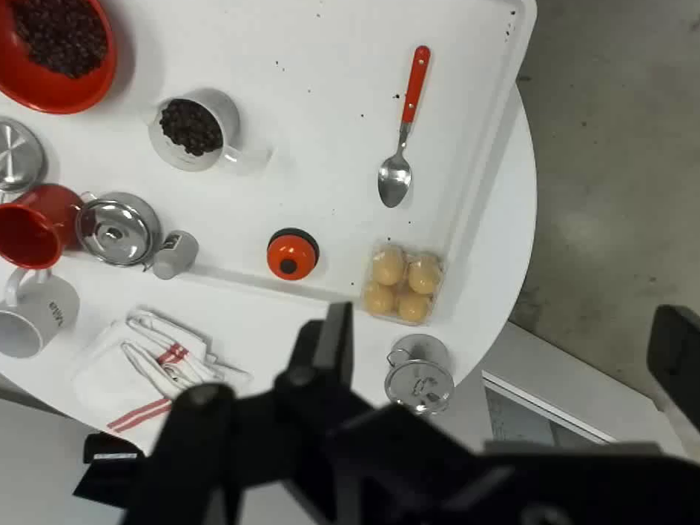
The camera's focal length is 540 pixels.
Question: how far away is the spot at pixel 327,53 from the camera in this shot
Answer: 629 millimeters.

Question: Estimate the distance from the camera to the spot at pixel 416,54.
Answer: 612 millimeters.

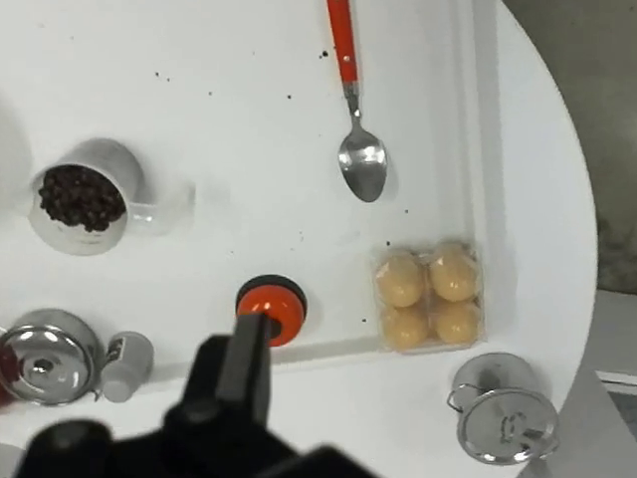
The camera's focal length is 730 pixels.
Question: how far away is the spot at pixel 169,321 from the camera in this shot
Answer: 739 millimeters.

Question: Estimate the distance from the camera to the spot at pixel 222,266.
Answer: 712 millimeters.

